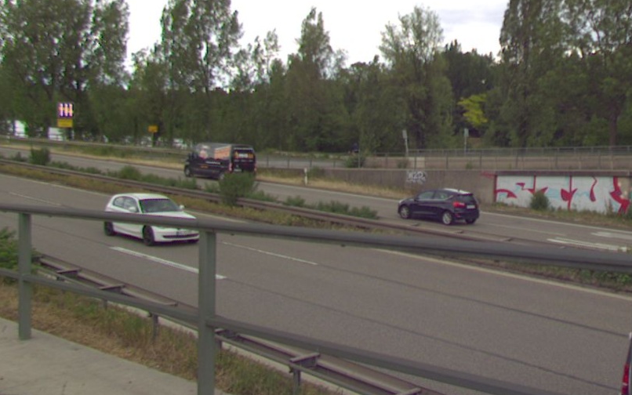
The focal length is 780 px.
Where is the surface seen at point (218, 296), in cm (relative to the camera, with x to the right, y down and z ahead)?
(-215, 219, 1862)

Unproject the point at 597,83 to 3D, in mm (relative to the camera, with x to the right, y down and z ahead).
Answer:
(16784, -6602, 44641)

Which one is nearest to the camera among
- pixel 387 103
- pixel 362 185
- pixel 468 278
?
pixel 468 278

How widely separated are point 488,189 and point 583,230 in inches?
350

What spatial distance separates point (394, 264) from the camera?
23.6 m

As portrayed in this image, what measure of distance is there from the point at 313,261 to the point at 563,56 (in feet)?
96.3

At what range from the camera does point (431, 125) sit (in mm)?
64207

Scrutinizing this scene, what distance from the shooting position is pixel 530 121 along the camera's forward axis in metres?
55.7

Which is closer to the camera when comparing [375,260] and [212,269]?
[212,269]

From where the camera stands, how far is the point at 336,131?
2956 inches

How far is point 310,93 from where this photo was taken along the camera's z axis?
72829 millimetres

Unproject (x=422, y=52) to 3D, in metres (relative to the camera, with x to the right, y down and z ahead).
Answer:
(8.77, -11.66, 63.74)

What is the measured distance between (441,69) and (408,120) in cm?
487

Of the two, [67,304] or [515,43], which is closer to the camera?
[67,304]

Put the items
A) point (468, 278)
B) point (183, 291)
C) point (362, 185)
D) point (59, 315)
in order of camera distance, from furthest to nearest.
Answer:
1. point (362, 185)
2. point (468, 278)
3. point (183, 291)
4. point (59, 315)

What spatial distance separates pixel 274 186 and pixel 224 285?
3249 centimetres

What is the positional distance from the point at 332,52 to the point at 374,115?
9.26m

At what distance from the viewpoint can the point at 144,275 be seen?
21294 mm

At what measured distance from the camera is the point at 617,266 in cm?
2005

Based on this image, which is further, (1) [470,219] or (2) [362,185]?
(2) [362,185]

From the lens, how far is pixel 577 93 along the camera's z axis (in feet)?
143

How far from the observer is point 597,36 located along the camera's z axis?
45416mm

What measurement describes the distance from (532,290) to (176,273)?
370 inches
